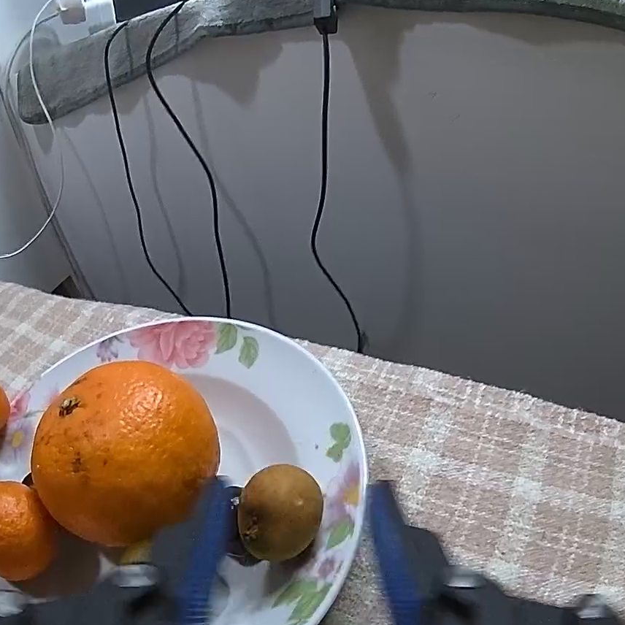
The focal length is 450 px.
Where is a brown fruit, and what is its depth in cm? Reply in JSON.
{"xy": [281, 504], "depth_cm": 12.6}
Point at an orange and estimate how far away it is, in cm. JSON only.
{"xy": [127, 445], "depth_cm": 13.2}
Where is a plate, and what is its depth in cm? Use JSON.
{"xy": [277, 405], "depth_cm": 18.5}
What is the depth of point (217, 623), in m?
0.131
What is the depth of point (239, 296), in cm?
50.4
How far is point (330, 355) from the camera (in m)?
0.229
